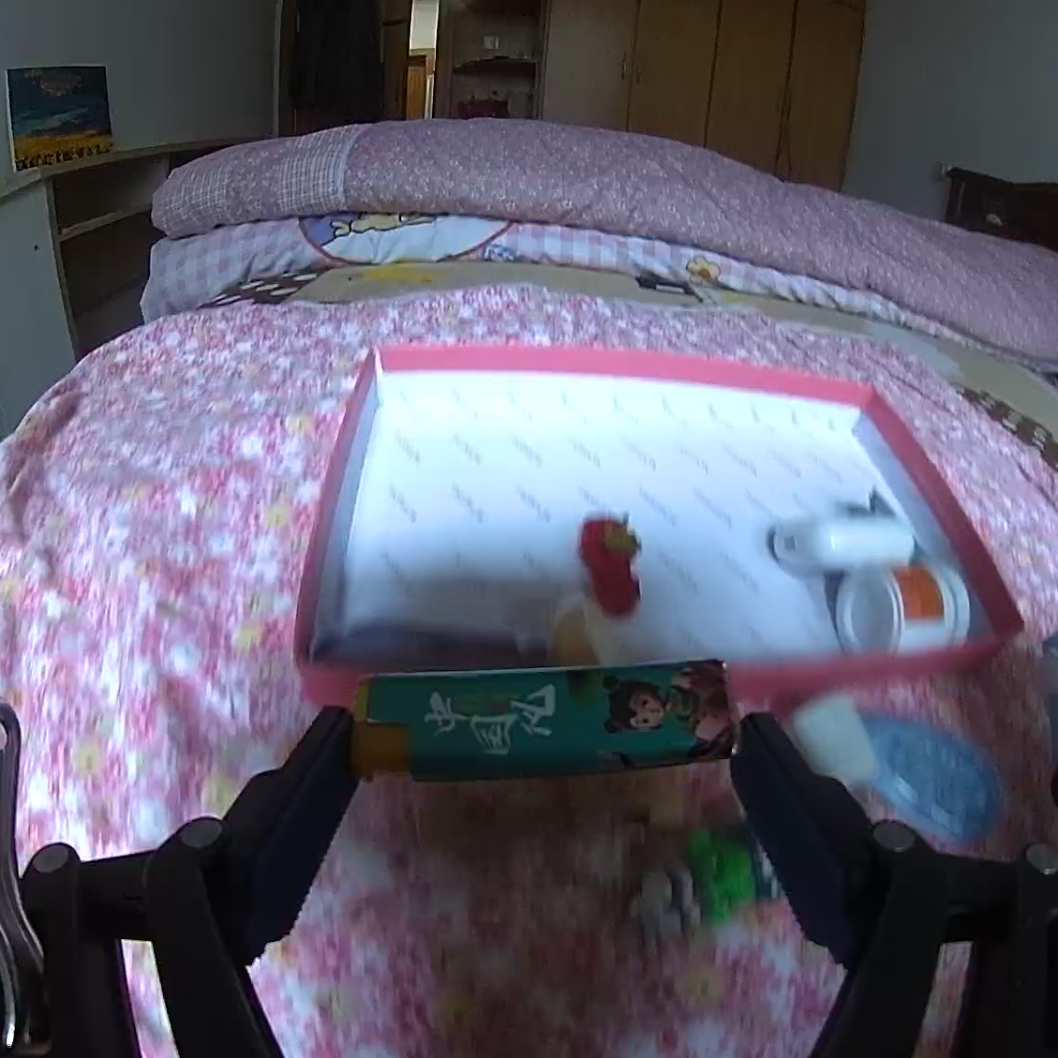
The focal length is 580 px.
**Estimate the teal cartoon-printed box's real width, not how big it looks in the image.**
Looks like 0.8 inches.

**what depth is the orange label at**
Depth: 6.9 inches.

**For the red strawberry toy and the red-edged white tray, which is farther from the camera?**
The red-edged white tray is the farther one.

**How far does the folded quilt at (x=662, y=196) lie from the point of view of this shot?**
Looks like 24.7 inches.

